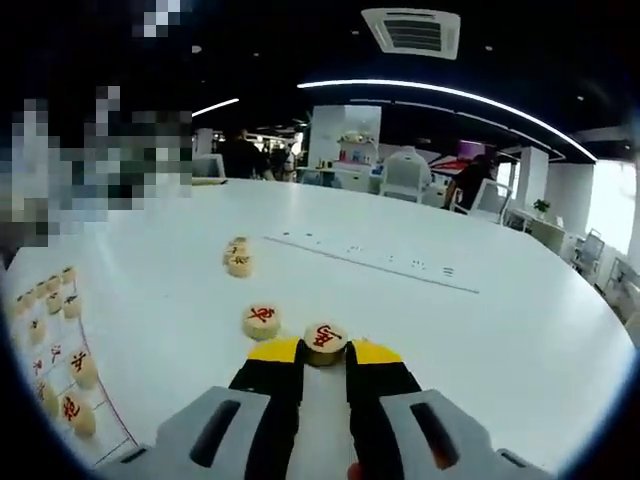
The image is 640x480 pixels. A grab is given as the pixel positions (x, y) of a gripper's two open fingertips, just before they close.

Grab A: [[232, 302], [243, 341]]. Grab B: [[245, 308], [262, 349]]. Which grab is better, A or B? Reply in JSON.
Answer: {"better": "B", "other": "slips"}

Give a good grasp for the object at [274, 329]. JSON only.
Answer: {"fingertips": [[229, 327], [295, 321]]}

